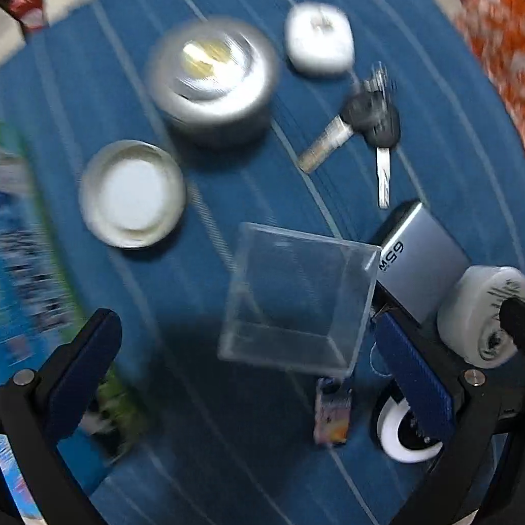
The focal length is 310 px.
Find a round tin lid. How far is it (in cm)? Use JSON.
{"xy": [133, 192], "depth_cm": 16.9}
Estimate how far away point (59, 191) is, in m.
0.195
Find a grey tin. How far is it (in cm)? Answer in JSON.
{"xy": [214, 78], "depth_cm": 14.0}
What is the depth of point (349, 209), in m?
0.175
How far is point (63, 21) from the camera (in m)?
0.202
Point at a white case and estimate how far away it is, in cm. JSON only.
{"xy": [318, 37], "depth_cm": 16.4}
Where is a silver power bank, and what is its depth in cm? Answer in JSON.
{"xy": [422, 256], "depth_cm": 15.3}
